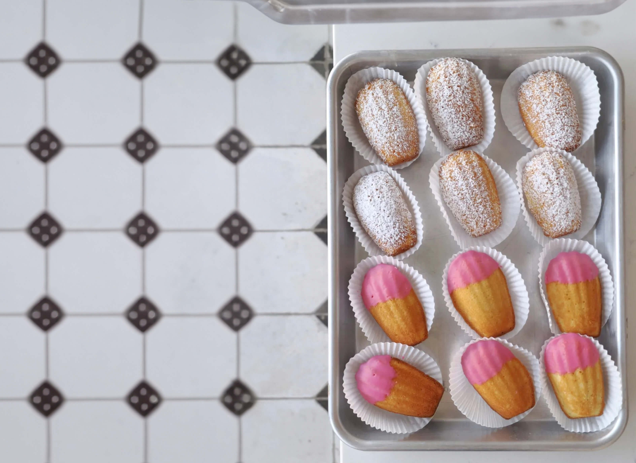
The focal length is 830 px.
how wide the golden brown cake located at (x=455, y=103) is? Around 44 mm, I'd say.
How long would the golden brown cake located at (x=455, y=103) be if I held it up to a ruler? My estimate is 74 mm.
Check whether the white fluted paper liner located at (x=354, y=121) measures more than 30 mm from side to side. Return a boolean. true
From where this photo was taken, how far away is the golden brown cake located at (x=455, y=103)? It's about 676 mm away.
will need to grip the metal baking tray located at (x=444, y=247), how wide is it Just about 242 mm.
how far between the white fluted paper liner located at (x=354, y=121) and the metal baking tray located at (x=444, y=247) About 131 mm.
